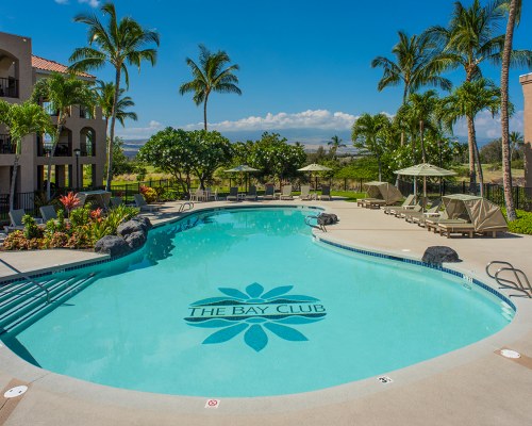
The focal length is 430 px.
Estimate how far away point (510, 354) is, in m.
5.777
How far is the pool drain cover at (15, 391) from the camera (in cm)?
491.6
